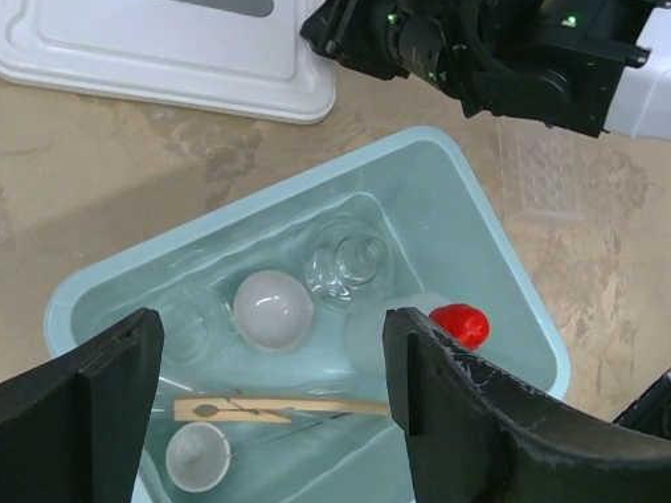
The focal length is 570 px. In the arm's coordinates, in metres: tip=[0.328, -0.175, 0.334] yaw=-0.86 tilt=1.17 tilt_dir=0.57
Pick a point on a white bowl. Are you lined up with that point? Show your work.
White bowl: at (271, 306)
Spot straight below the gripper: (162, 378)
Gap right in the image ≈ 0.079 m
Gap up in the image ≈ 0.056 m
Image right, in the arm's axes = (cos(yaw), sin(yaw)) = (cos(-0.86), sin(-0.86)) = (0.652, -0.758)
Image up, in the arm's axes = (-sin(yaw), cos(yaw)) = (0.758, 0.652)
Move = gap right * image right + gap up * image up = 0.079 * (0.652, -0.758) + 0.056 * (0.758, 0.652) = (0.094, -0.023) m
Goal = tip + move = (0.328, -0.175) + (0.094, -0.023) = (0.422, -0.198) m
Length of the move = sqrt(0.094^2 + (-0.023)^2) = 0.097 m
Lined up (within 0.02 m)? 0.097 >= 0.02, so no
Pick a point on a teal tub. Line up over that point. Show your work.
Teal tub: at (323, 483)
Spot straight below the gripper: (162, 378)
Gap right in the image ≈ 0.118 m
Gap up in the image ≈ -0.074 m
Image right, in the arm's axes = (cos(yaw), sin(yaw)) = (cos(-0.86), sin(-0.86)) = (0.652, -0.758)
Image up, in the arm's axes = (-sin(yaw), cos(yaw)) = (0.758, 0.652)
Move = gap right * image right + gap up * image up = 0.118 * (0.652, -0.758) + (-0.074) * (0.758, 0.652) = (0.021, -0.138) m
Goal = tip + move = (0.328, -0.175) + (0.021, -0.138) = (0.349, -0.313) m
Length of the move = sqrt(0.021^2 + (-0.138)^2) = 0.140 m
Lined up to begin with (within 0.02 m)? 0.140 >= 0.02, so no
